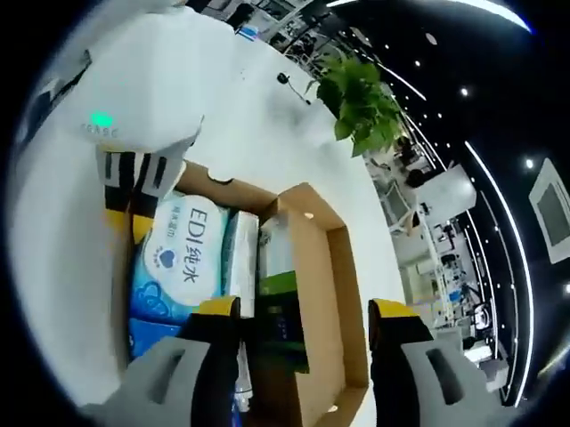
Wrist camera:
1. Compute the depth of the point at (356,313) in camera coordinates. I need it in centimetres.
around 25.2 cm
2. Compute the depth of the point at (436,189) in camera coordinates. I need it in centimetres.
around 369.3 cm
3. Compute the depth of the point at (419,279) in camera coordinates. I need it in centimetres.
around 251.0 cm
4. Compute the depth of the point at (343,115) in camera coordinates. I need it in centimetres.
around 44.4 cm
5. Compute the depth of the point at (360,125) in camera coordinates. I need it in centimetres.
around 45.3 cm
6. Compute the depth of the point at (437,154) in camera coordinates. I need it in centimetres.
around 359.1 cm
